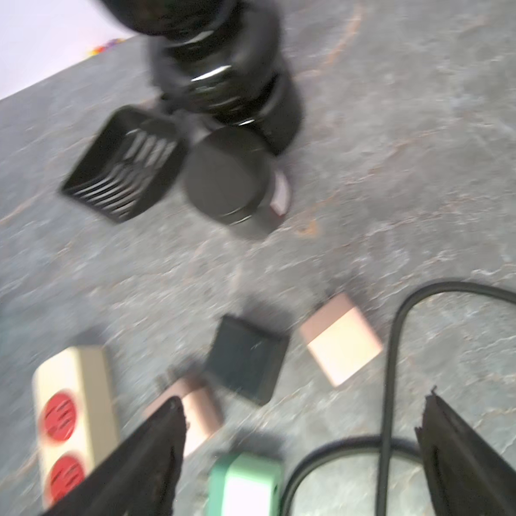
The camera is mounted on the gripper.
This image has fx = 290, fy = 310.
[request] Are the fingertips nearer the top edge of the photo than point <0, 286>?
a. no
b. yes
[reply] a. no
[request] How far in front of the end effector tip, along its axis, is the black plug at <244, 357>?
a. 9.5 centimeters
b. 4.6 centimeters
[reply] a. 9.5 centimeters
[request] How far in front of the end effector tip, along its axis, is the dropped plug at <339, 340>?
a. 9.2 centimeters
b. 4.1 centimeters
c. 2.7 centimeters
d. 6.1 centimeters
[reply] a. 9.2 centimeters
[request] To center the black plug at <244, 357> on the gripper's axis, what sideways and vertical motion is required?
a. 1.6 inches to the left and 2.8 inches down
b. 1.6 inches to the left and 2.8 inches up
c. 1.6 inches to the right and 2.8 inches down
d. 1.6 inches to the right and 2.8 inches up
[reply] a. 1.6 inches to the left and 2.8 inches down
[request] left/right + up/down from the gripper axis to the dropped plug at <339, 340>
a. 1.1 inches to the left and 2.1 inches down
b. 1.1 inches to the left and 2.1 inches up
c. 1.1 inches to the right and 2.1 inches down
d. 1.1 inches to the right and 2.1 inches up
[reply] c. 1.1 inches to the right and 2.1 inches down
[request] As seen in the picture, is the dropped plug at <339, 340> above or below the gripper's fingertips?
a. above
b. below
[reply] a. above
